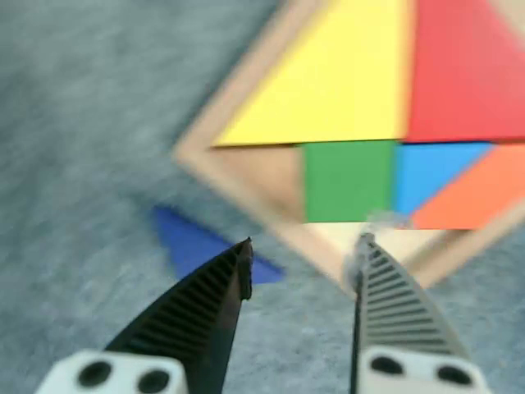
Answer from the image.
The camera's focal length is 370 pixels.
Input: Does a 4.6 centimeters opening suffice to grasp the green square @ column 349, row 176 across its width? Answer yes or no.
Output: yes
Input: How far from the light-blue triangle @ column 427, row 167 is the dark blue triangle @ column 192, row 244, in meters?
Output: 0.101
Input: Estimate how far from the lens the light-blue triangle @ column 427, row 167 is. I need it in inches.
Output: 5.5
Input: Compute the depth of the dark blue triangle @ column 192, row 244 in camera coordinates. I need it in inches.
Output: 6.4
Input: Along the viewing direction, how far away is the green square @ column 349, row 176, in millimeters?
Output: 144
